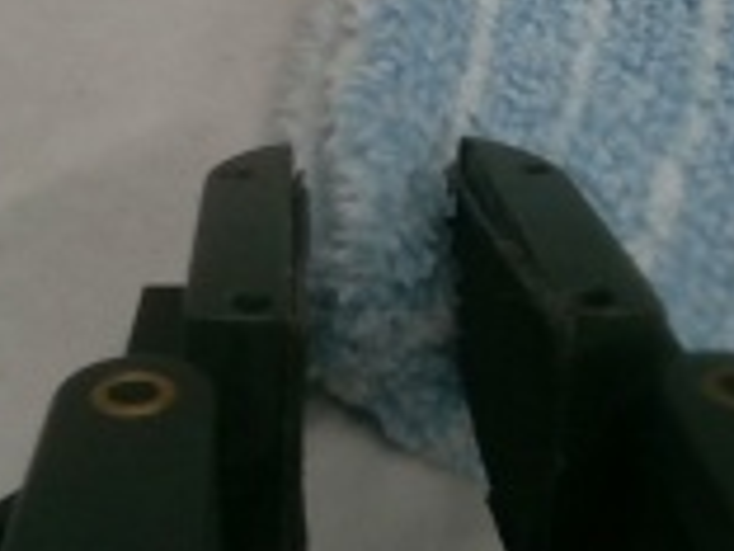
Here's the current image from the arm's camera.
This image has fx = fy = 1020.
Of point column 703, row 49 and point column 58, row 299, the lower depth value goes to point column 58, row 299.
The z-distance from the camera to point column 383, row 209 is 9.8 centimeters.
Taking depth into account, point column 383, row 209 and point column 703, row 49 are 5.5 centimeters apart.
Between point column 58, row 190 and point column 496, row 487, the one lying at greater depth is point column 58, row 190.
